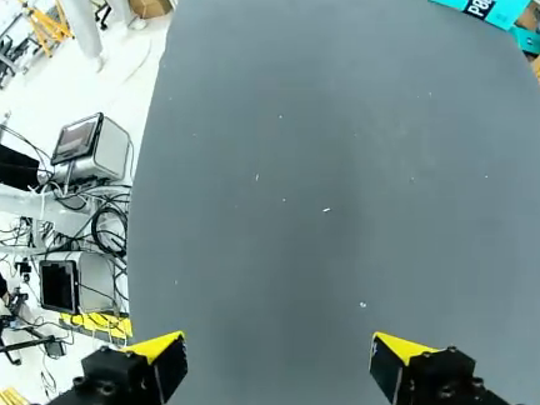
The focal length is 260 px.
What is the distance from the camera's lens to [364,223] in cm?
24.2

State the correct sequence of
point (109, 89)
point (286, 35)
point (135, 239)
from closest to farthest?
1. point (135, 239)
2. point (286, 35)
3. point (109, 89)

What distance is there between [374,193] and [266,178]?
0.11 meters

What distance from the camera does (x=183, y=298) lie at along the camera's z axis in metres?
0.24

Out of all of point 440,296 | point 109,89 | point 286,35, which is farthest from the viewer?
point 109,89

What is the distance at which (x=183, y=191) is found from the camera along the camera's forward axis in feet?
0.89

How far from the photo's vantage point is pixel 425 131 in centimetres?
25.8

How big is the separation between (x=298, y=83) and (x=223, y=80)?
0.303 feet

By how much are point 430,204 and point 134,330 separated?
35.2 centimetres

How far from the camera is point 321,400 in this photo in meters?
0.20

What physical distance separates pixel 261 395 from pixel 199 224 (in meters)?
0.19

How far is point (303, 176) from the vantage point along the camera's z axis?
10.21 inches

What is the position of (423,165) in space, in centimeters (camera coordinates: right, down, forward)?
(16.5, -4.5, 24.9)

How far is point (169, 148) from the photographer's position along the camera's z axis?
0.940 ft

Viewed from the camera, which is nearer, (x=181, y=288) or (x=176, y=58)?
(x=181, y=288)

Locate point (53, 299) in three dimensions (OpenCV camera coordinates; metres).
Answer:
(-0.839, 0.334, 0.699)

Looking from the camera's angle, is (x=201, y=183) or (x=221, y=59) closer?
(x=201, y=183)

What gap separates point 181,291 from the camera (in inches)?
9.65

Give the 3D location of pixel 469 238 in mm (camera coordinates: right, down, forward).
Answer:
(217, 31, 224)

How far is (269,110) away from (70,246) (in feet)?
3.72

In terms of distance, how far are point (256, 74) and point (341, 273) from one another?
0.25 meters

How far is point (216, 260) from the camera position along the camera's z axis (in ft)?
0.82

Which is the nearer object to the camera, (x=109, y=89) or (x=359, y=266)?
(x=359, y=266)
